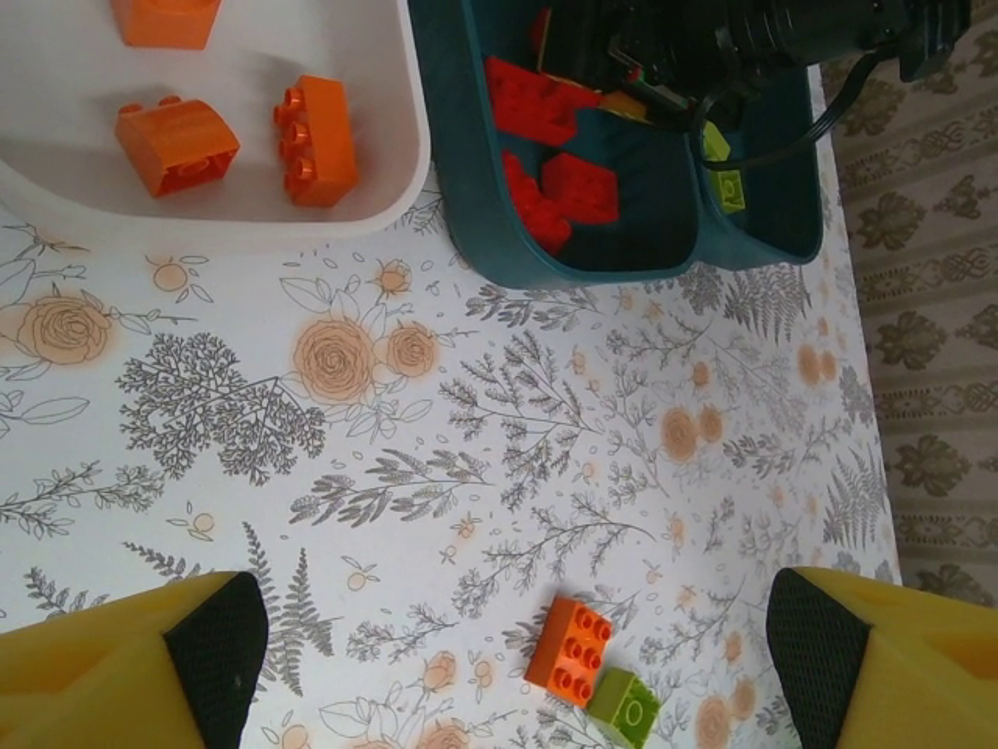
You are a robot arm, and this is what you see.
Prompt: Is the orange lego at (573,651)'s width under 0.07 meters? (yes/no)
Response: Yes

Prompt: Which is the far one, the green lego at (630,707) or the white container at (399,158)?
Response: The green lego

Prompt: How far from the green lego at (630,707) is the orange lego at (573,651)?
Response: ~0.066 meters

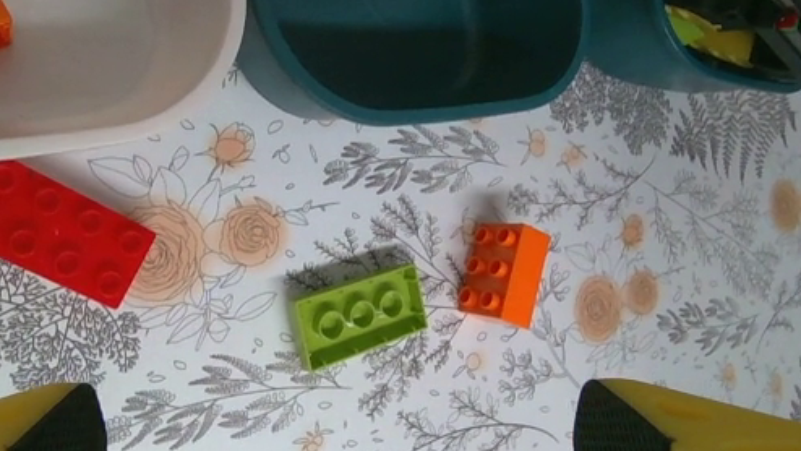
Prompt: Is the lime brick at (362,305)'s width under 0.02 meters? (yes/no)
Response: No

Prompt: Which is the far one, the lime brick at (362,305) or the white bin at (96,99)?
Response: The lime brick

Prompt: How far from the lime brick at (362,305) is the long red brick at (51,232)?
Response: ~0.137 meters

